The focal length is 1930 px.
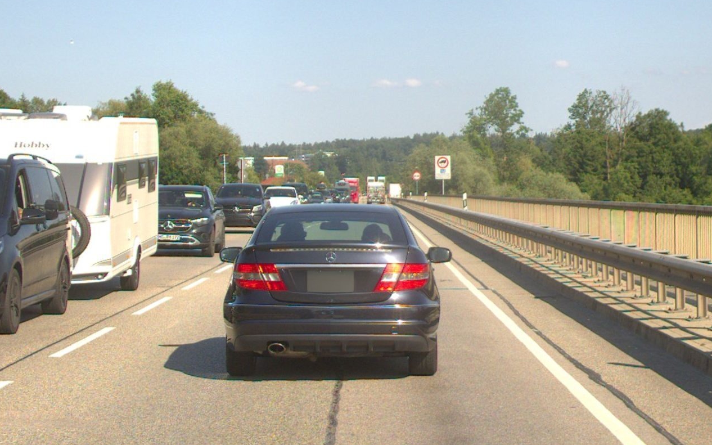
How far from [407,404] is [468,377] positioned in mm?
1837

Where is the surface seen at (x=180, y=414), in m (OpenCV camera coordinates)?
(-1.14, 1.24, 12.52)

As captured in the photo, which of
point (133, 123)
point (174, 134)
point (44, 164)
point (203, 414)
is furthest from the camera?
point (174, 134)

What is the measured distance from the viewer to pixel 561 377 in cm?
1444

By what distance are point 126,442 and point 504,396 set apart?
3.33 metres

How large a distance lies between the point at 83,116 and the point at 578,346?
11.4m

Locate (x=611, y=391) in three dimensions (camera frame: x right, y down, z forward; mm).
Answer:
(1816, 1194, 13683)

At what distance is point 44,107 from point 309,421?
66.0ft

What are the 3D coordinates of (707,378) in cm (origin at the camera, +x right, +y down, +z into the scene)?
(265, 117, 1449)

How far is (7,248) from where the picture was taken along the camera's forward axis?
1977cm

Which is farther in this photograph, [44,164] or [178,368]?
[44,164]

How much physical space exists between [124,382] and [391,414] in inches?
116

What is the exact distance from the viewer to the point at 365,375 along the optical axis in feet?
48.4

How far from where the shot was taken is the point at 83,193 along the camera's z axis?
26150 mm

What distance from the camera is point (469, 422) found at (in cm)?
1193

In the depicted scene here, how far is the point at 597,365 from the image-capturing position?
15689mm

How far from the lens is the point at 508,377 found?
574 inches

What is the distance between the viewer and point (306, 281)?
544 inches

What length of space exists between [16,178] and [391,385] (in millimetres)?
8703

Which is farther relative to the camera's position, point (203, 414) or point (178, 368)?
point (178, 368)

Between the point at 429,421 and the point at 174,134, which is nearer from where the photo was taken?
the point at 429,421

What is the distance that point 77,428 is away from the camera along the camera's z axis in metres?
11.8

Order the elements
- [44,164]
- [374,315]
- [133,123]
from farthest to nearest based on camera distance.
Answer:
[133,123] → [44,164] → [374,315]
